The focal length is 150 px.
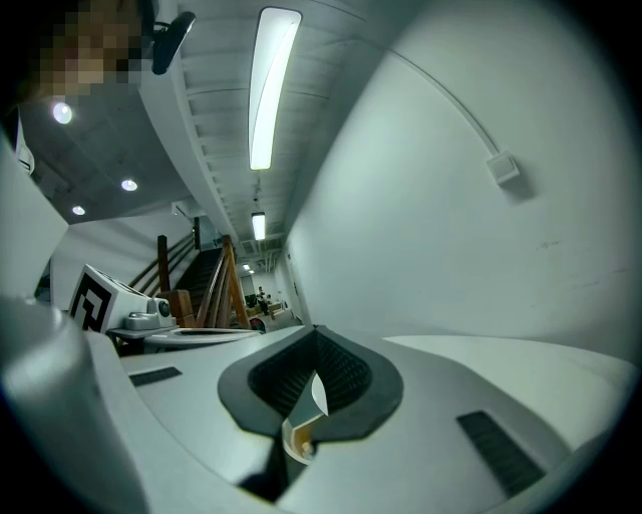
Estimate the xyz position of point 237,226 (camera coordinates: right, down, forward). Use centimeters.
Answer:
(-172.2, -56.9, 288.9)

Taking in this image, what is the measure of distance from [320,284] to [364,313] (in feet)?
2.94

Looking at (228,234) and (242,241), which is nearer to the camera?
(228,234)

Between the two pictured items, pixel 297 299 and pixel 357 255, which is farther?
pixel 297 299

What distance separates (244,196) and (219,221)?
55.9 centimetres

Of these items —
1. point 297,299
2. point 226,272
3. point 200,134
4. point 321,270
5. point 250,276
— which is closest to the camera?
point 200,134

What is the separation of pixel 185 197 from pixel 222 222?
135.36 inches

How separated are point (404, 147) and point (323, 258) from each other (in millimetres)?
1351

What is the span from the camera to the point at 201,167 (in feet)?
3.46

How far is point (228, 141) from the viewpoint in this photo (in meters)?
1.10

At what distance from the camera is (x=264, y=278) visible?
490.1 centimetres

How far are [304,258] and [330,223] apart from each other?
111.9 centimetres

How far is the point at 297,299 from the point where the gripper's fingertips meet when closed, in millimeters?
3831

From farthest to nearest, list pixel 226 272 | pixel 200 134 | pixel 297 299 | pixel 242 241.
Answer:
pixel 297 299, pixel 242 241, pixel 226 272, pixel 200 134

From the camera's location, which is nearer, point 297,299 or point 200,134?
point 200,134

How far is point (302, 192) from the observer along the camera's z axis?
1944 mm

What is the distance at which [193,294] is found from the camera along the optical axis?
2312 mm

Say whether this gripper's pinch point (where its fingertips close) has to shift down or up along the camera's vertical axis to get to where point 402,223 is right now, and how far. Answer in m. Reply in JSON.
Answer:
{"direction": "up", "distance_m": 0.210}

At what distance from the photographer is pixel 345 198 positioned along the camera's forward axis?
1127mm

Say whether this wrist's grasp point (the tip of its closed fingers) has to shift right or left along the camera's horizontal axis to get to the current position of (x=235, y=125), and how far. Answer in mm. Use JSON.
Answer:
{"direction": "left", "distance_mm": 736}

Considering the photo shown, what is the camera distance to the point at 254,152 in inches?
39.25

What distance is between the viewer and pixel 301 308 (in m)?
3.52

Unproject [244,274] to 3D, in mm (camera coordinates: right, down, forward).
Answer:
(-2541, 693, 4731)

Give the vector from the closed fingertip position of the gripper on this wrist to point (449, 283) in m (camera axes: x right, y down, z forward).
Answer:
(0.567, 0.076, 0.426)

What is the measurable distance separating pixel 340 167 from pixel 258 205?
1.78 metres

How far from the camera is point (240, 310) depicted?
244.1cm

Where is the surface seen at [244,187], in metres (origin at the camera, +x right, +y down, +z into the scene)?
(-1.040, -0.911, 1.851)
